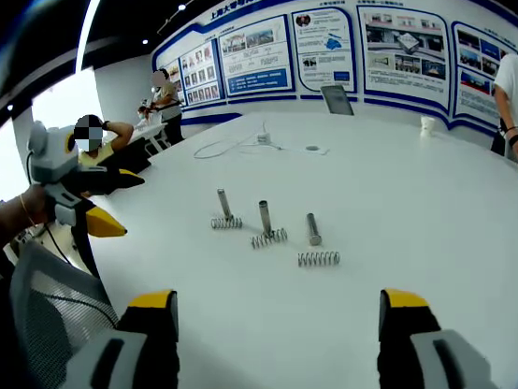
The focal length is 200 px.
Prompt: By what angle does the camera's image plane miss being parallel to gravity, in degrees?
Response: 32

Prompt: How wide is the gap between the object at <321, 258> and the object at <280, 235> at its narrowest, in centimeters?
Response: 4.3

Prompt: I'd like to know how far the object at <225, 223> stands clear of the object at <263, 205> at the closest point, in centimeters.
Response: 4.6

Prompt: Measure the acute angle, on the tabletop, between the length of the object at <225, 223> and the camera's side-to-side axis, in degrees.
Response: 6

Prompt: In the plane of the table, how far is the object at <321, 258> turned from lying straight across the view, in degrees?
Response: 7

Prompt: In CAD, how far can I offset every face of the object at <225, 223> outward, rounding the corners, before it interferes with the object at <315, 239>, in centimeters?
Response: 10.4

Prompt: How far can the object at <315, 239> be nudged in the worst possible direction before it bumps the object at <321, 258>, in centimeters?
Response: 1.7

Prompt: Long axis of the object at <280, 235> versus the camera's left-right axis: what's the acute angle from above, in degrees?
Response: 11

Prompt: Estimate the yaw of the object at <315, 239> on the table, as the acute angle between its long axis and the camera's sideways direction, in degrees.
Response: 88

